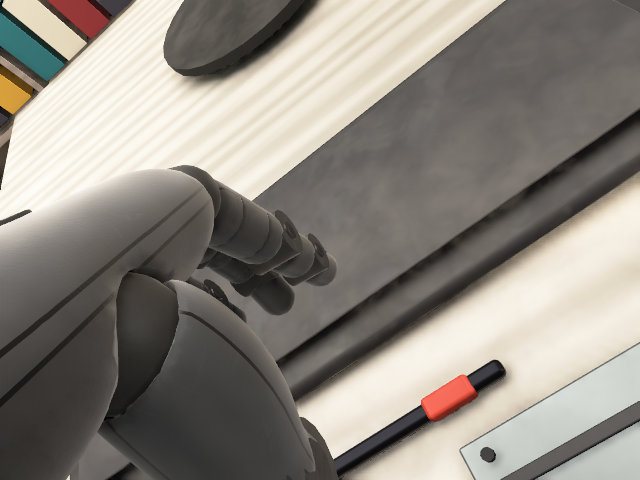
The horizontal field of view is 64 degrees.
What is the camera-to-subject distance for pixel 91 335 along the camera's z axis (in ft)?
0.234

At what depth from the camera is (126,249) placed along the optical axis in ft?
0.289

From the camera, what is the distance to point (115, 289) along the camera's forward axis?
8.1 centimetres

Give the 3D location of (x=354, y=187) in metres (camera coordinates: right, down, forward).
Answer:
(0.029, -0.045, 0.434)

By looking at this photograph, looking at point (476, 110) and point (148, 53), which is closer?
point (476, 110)

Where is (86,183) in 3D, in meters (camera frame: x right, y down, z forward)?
(-0.373, -0.090, 0.813)

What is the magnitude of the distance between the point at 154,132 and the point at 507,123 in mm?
555

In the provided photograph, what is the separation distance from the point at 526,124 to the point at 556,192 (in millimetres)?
59

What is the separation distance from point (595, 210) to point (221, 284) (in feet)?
1.011

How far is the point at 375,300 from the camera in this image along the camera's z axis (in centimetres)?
38.0

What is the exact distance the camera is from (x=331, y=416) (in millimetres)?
373

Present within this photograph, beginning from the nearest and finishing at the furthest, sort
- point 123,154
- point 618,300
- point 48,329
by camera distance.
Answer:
point 48,329, point 618,300, point 123,154

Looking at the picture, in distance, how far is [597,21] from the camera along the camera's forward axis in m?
0.378

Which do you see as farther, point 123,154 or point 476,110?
point 123,154

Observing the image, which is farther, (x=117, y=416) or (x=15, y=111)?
(x=15, y=111)

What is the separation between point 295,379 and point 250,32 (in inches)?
19.13

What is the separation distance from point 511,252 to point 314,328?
0.496 feet

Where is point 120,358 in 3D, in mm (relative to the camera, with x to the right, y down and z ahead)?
(-31, 18, 79)

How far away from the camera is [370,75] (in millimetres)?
545

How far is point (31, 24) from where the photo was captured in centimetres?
193.2

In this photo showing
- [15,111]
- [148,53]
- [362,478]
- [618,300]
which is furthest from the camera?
[15,111]

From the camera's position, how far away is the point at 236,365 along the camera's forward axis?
8.9 centimetres

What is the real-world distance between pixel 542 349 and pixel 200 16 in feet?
2.297
